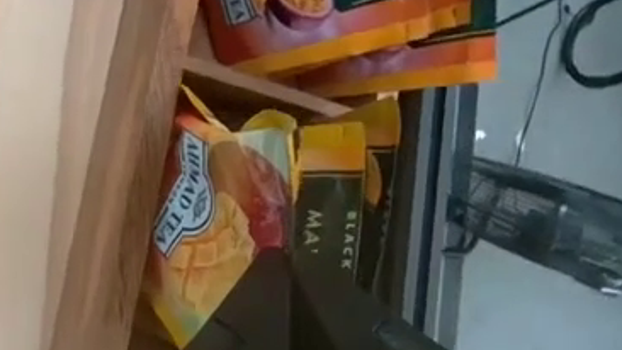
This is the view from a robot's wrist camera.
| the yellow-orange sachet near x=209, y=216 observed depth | 5.0 inches |
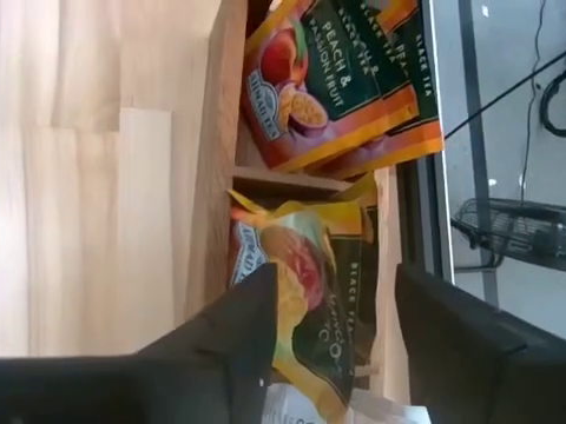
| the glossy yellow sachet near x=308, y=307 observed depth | 4.9 inches |
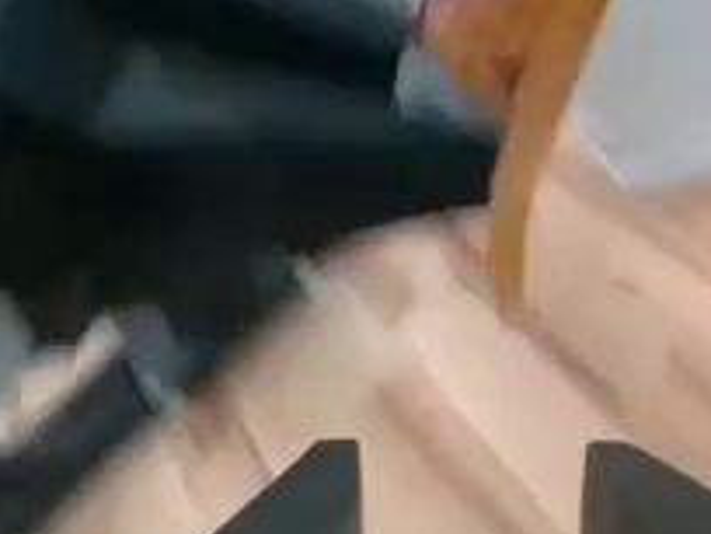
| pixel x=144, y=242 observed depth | 6.7 inches |
